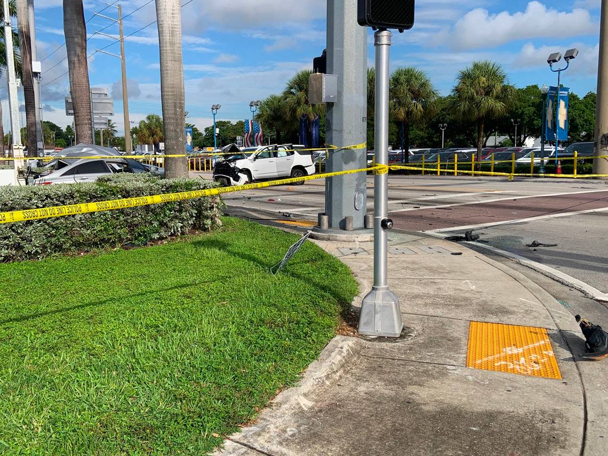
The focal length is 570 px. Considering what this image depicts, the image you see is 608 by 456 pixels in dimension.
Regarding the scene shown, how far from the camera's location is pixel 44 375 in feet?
12.7

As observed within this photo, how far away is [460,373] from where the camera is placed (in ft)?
14.0

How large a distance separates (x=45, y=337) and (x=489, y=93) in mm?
36381

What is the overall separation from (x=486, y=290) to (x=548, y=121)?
26.0m

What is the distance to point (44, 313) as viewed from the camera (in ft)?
17.5

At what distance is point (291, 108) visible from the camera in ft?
154

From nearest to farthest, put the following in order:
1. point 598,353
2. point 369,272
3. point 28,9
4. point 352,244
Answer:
1. point 598,353
2. point 369,272
3. point 352,244
4. point 28,9

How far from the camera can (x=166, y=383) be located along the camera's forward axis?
373cm

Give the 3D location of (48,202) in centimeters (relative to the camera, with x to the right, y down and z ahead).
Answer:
(-370, -36, 824)

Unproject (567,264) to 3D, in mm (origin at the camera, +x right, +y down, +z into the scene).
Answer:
(3694, 508, 7984)

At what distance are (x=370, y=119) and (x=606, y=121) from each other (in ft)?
138

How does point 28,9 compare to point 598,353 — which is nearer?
point 598,353

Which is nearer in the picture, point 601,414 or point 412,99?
point 601,414

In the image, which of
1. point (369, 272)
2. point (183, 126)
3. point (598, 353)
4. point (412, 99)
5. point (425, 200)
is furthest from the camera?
point (412, 99)

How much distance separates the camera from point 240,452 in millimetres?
3129

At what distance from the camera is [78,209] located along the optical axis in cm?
389

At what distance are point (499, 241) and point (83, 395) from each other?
8.00 meters

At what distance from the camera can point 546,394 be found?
3914mm

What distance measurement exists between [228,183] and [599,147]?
16.9 metres

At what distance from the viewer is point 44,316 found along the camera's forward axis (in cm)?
527

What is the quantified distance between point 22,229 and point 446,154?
35026 mm

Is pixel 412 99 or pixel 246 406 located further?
pixel 412 99

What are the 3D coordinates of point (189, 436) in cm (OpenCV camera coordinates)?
(-64, 116, 317)
